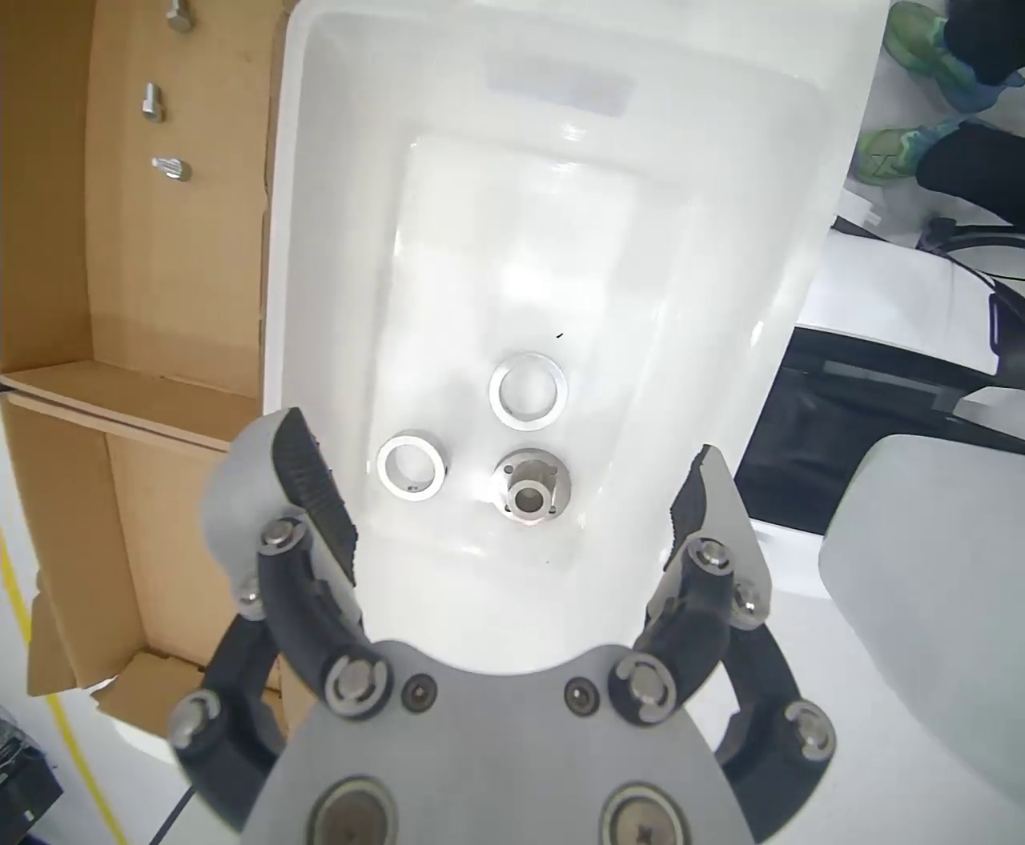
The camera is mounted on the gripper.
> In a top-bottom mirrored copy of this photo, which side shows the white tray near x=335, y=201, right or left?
left
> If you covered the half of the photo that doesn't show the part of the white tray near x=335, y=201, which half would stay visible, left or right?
left
